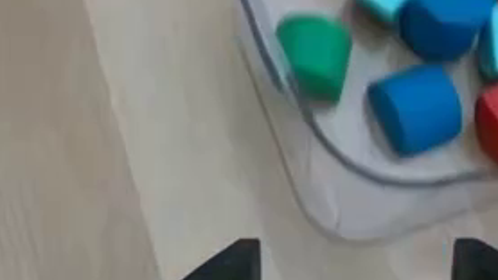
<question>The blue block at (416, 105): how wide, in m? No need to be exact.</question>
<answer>0.04 m.</answer>
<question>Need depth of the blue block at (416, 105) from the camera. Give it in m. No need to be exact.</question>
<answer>0.26 m.</answer>
